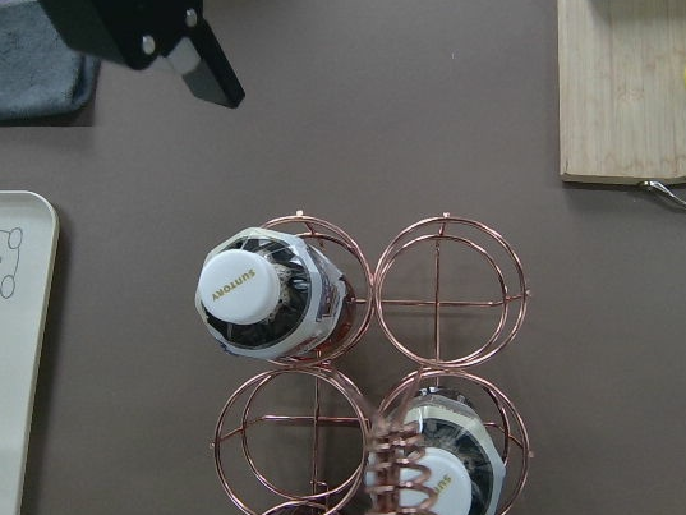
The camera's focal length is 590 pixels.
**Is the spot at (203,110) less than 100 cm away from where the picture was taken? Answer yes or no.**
Yes

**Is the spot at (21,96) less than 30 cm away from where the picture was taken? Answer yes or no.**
No

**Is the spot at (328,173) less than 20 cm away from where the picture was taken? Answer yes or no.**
No

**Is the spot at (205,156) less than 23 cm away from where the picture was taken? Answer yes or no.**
No

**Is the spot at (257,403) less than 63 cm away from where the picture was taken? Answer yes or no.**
Yes

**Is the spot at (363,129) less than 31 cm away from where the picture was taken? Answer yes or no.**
No

